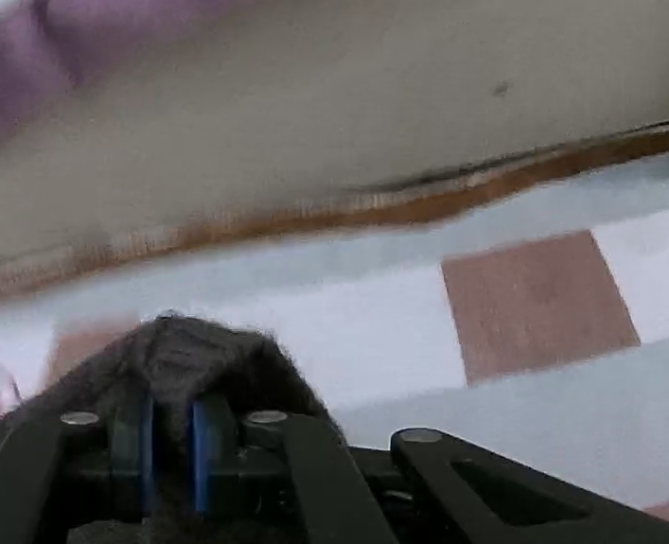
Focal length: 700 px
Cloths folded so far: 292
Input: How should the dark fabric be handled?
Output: Grip a fold firmly and lift slowly
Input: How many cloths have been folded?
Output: So far, 292 cloths have been folded.
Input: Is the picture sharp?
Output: No, it's rather soft and blurry
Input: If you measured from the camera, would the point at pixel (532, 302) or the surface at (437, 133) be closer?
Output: The point at pixel (532, 302).
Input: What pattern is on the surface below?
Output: Checks in white, pale grey and brown
